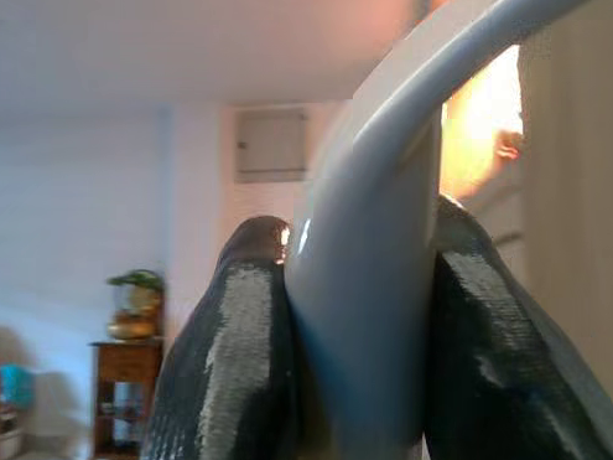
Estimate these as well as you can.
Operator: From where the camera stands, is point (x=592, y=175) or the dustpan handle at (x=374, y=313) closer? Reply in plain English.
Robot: the dustpan handle at (x=374, y=313)
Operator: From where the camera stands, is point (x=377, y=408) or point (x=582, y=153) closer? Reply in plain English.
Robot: point (x=377, y=408)
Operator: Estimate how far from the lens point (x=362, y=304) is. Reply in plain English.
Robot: 6 cm, roughly.
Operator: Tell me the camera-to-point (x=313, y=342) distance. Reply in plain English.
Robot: Looks like 7 cm.
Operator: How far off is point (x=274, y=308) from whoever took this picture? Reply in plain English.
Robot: Approximately 6 cm.
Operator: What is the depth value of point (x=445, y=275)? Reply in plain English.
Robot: Around 7 cm.
